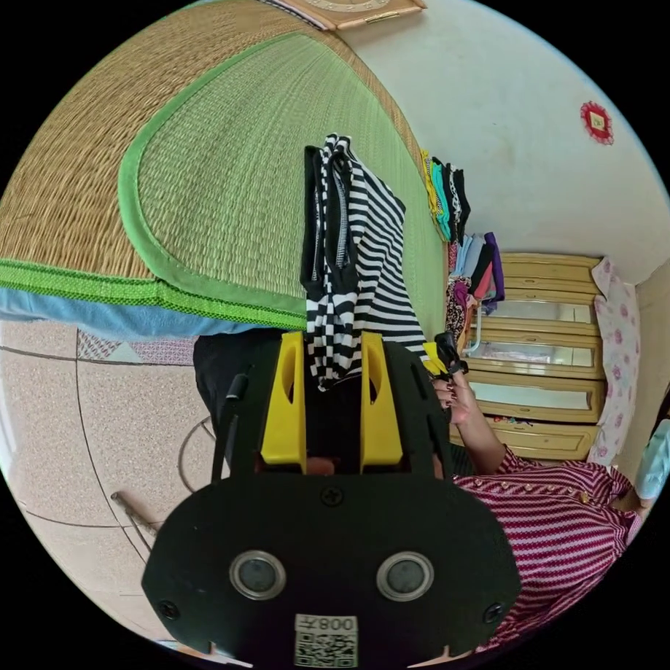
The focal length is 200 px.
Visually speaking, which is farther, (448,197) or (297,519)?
(448,197)

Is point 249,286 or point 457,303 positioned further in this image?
point 457,303

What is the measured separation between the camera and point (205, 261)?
0.136 meters

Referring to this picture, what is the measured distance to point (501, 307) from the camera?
1.618 metres

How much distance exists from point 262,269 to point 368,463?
177 mm

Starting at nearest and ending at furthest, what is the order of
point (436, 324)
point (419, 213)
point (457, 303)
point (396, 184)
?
point (396, 184) < point (419, 213) < point (436, 324) < point (457, 303)

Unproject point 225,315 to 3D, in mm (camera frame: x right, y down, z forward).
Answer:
(-90, -17, 154)

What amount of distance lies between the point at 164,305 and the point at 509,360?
2299 millimetres

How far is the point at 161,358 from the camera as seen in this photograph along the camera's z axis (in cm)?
54.0

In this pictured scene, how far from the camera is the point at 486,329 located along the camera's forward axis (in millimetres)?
1680

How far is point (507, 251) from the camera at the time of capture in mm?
1603

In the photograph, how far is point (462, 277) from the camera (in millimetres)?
1349

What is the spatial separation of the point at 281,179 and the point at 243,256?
0.115 meters

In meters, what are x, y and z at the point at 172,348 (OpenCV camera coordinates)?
(-0.556, 0.040, 0.567)

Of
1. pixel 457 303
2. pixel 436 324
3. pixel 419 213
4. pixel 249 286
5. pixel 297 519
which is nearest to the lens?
pixel 297 519

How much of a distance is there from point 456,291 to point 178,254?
1.573 m

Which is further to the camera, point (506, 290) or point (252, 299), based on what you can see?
point (506, 290)

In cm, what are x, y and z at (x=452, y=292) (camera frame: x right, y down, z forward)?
(84.3, -30.8, 131.8)

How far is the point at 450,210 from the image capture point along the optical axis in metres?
0.820

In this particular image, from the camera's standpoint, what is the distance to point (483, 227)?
1.378m

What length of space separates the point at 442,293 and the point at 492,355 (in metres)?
1.090

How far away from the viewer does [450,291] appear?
1.294 metres

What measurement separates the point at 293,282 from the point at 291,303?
2.3 cm
